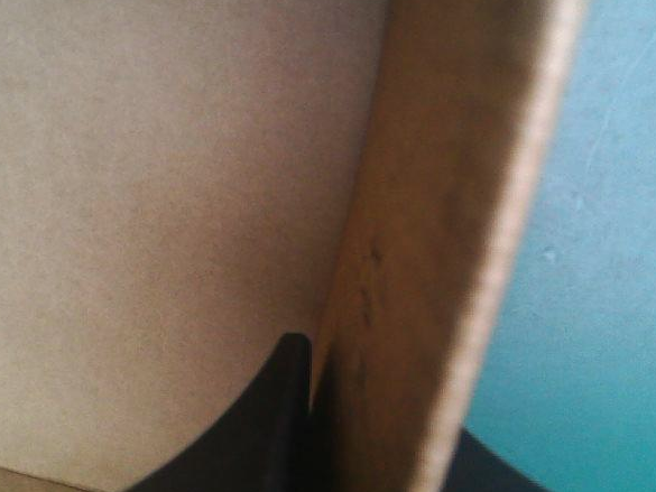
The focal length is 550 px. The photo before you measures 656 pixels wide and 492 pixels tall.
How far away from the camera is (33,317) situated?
0.534 feet

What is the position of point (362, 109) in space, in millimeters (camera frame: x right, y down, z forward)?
(9, -34, 138)

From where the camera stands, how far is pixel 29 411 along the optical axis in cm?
17.3

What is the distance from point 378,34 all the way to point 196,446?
102mm

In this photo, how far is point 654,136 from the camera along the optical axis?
0.146 m

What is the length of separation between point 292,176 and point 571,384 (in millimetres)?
102

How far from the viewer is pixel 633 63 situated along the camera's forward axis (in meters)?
0.141

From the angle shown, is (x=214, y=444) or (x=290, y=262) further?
(x=290, y=262)

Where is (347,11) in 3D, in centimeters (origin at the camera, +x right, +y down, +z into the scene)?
(0.5, -5.7, 13.3)

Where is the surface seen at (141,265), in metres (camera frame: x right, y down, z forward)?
(-0.052, 0.005, 0.155)

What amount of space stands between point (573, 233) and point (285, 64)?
0.090 meters

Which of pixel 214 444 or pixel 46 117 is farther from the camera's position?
pixel 46 117

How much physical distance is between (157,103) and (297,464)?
94 mm

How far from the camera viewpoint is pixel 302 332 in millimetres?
158

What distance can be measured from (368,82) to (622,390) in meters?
0.117

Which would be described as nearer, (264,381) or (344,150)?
(264,381)

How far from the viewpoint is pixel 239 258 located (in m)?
0.153

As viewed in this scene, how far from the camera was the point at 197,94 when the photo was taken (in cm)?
14.0

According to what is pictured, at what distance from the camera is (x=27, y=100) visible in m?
0.143

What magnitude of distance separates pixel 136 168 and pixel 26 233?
37mm

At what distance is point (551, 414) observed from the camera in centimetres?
16.8
